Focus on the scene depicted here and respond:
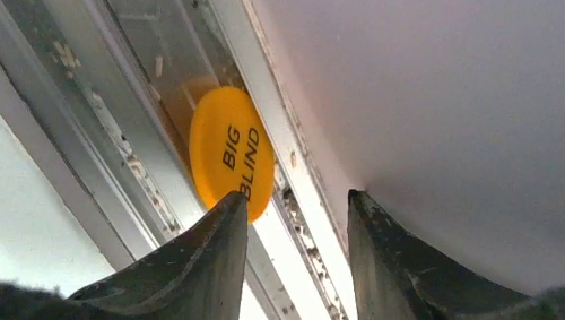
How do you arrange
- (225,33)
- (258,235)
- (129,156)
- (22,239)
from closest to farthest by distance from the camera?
(22,239) → (129,156) → (225,33) → (258,235)

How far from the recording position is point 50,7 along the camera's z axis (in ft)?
0.405

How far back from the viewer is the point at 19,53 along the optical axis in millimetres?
124

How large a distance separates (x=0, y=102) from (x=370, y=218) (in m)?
0.091

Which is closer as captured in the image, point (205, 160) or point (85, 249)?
point (85, 249)

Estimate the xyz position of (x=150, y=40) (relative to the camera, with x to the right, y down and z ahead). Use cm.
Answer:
(-4.3, -3.9, 16.0)

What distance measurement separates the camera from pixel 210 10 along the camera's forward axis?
0.540 feet

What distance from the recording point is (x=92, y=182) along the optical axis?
14.2cm

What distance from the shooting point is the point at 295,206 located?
20.9cm

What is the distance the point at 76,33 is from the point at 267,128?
79 millimetres

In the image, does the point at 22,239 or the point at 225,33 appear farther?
the point at 225,33

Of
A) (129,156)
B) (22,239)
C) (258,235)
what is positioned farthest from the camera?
(258,235)

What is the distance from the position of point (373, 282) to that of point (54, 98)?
3.72 inches

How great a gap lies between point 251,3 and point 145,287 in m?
0.116

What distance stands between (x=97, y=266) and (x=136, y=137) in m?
0.038

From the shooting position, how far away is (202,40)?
16.7 centimetres

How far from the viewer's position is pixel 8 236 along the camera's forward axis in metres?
0.122

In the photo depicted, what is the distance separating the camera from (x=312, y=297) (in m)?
0.227

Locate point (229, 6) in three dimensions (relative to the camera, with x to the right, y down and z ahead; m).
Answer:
(-0.018, -0.052, 0.165)

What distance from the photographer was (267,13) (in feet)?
0.548

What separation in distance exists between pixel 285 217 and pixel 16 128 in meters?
0.117

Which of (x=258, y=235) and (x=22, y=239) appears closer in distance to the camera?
(x=22, y=239)

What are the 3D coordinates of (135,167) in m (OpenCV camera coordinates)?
(-0.045, 0.002, 0.150)
